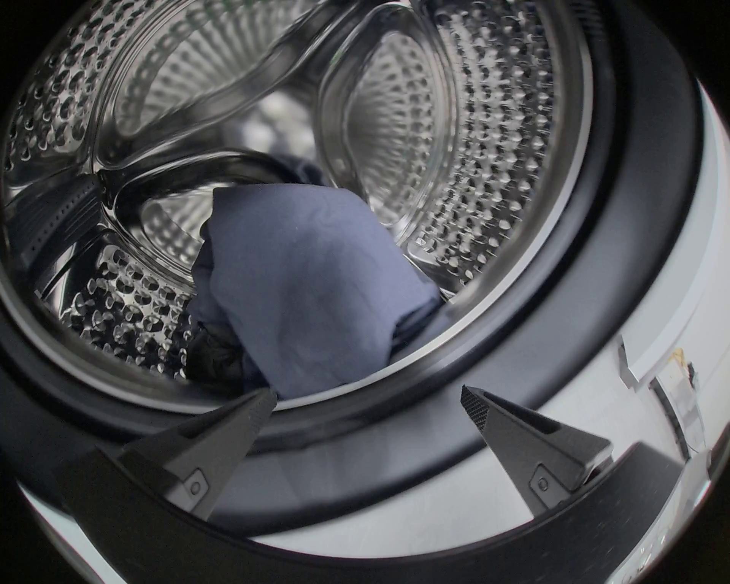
Input: The point at 393,470 is how far from the camera?
Output: 85 mm
Input: Tell me the distance between the camera and the point at 500,364.
Output: 107 mm
Input: quick q: the point at 502,437 under 100 mm from the cam? Yes or no?
Output: yes
Input: The point at 516,299 — depth?
Output: 112 mm
Input: For the log: distance between the point at 324,406 and the point at 500,364?
Output: 114 mm
Input: i need the depth for the point at 518,257
Output: 114 mm
Input: Measure how far the point at 393,470 and the point at 502,437 are from each other.
Output: 64 mm
